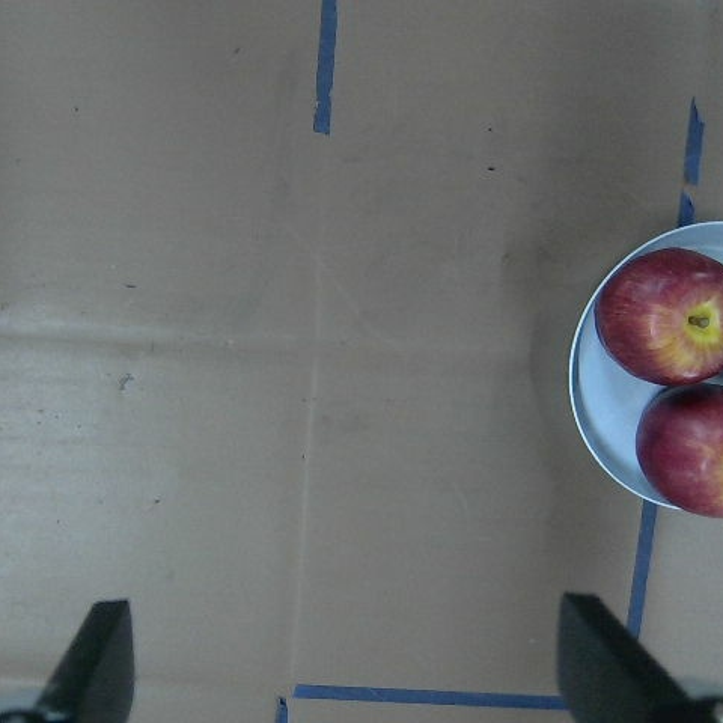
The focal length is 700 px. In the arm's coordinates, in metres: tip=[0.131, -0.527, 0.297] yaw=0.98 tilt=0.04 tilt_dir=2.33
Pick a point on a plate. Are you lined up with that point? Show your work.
Plate: pixel (600, 416)
Where the gripper would land: (306, 425)
Offset right in the image ≈ 0.193 m
Offset up in the image ≈ 0.003 m
Image right, in the arm's axes = (cos(yaw), sin(yaw)) = (cos(0.98), sin(0.98)) = (0.557, 0.830)
Image up, in the arm's axes = (-sin(yaw), cos(yaw)) = (-0.830, 0.557)
Move = offset right * image right + offset up * image up = 0.193 * (0.557, 0.830) + 0.003 * (-0.830, 0.557) = (0.105, 0.162) m
New position = tip + move = (0.131, -0.527) + (0.105, 0.162) = (0.236, -0.365) m
Distance to move = sqrt(0.105^2 + 0.162^2) = 0.193 m
Lined up (within 0.02 m)? 0.193 >= 0.02, so no
